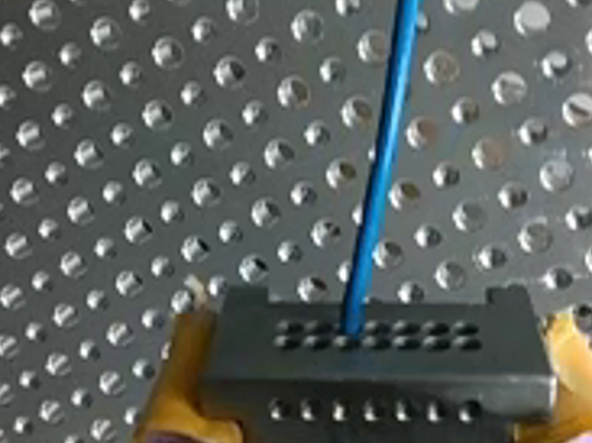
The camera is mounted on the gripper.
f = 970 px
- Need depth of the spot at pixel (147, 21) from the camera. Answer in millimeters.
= 293
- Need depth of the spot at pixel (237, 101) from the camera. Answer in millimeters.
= 293
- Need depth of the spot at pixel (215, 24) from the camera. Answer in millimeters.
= 286
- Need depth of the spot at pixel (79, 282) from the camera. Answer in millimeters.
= 333
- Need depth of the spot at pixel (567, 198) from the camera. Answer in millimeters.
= 273
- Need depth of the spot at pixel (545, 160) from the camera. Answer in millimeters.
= 271
